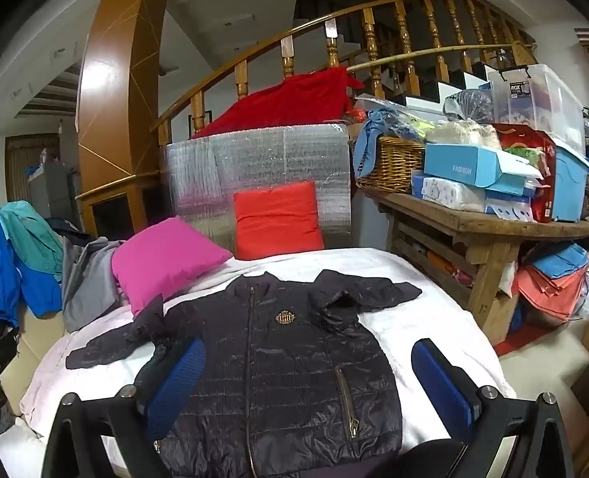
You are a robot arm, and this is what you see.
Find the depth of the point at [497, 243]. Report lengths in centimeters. Roughly 54.7 centimeters.
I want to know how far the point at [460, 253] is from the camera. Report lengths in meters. That's 0.772 meters.
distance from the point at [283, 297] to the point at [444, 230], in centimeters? Estimated: 47.9 centimeters.
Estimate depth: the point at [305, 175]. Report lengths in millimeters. Its depth is about 1214 millimeters.
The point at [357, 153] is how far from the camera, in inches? 33.3 inches.
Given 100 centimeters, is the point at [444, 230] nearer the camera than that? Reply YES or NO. YES
